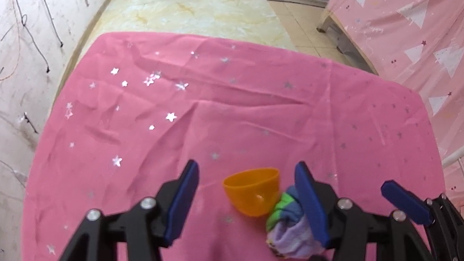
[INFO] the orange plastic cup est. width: 0.04 m
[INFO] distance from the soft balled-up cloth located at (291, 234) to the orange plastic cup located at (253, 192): 0.04 m
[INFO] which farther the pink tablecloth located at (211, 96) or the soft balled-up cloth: the pink tablecloth
